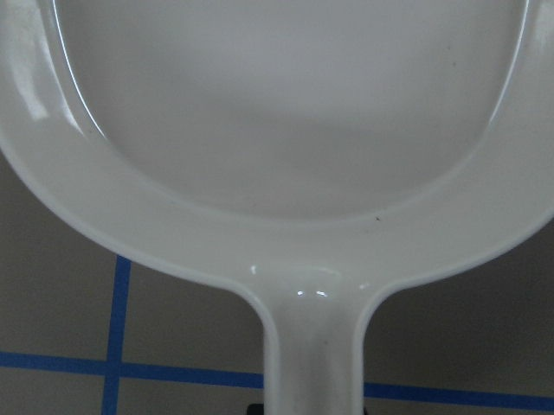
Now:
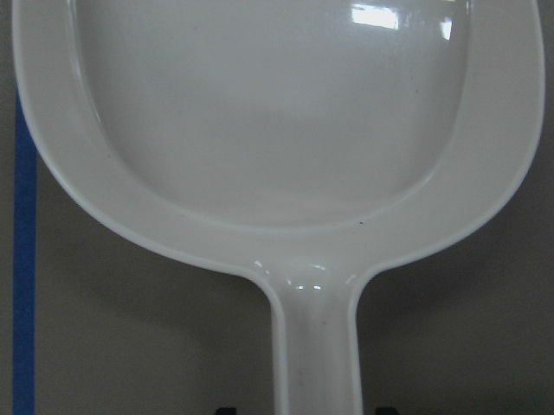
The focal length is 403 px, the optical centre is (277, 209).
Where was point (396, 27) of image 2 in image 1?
out of view
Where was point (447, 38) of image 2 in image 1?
out of view
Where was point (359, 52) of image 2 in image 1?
out of view
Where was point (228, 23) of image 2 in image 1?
out of view
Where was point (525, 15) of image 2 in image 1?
out of view
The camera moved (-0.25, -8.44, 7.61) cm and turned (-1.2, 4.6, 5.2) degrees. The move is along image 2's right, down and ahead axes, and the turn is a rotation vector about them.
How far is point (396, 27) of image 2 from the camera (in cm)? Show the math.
Same point in image 1: out of view, so can't triangulate
Estimated depth ≈ 20.6 cm
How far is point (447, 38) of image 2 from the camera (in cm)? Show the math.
Same point in image 1: out of view, so can't triangulate
Estimated depth ≈ 20.7 cm
